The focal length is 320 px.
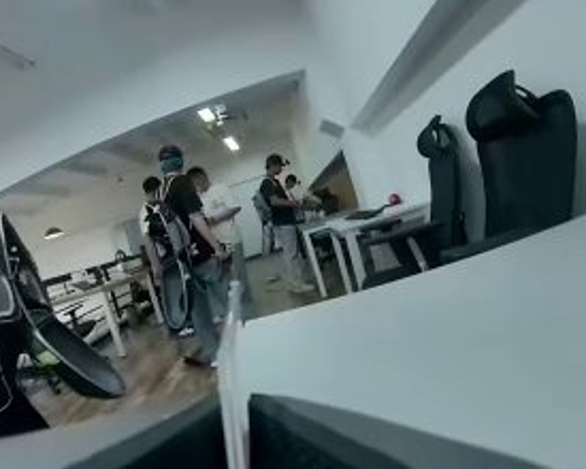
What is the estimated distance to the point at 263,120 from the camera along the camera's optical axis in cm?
462.2

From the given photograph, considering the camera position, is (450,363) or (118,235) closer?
(450,363)

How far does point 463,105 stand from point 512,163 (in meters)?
0.465

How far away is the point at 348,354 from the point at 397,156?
2197 mm

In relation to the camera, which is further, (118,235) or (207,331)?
(118,235)

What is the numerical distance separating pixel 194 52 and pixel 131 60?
66.5 cm

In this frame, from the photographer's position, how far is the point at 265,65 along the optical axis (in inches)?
109.49

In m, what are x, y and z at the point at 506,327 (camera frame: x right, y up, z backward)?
(0.223, -0.094, -0.303)

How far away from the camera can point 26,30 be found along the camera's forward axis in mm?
2242

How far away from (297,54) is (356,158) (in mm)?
1123

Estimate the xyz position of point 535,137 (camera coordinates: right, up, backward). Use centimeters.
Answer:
(71.1, 28.1, -82.4)

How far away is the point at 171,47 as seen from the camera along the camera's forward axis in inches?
107.88

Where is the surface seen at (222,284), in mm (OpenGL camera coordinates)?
(-492, -354, -2212)

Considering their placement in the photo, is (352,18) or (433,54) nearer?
(433,54)

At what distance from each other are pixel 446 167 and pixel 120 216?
441.4 centimetres

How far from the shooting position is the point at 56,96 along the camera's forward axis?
273.8 centimetres

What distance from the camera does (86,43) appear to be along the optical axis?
2.695 meters

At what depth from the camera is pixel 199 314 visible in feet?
7.068

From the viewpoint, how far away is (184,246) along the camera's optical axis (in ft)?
6.722

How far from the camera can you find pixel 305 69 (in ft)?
9.172

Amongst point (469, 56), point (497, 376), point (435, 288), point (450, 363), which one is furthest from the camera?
point (469, 56)

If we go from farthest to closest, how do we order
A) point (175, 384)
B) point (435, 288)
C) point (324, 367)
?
point (175, 384) → point (435, 288) → point (324, 367)

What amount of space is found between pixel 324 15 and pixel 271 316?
2.510m
